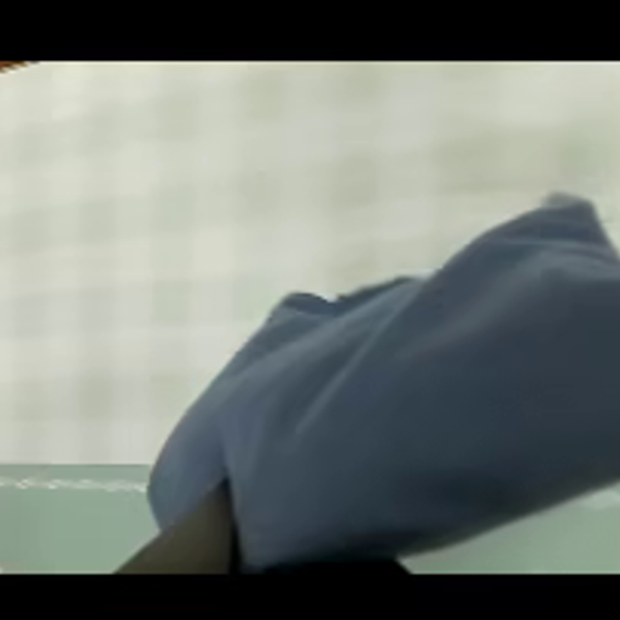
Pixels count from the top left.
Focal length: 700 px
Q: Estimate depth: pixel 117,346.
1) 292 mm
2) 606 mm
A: 2)
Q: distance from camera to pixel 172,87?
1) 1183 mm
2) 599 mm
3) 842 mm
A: 2)
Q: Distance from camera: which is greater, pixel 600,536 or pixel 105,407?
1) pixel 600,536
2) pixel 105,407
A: 2)
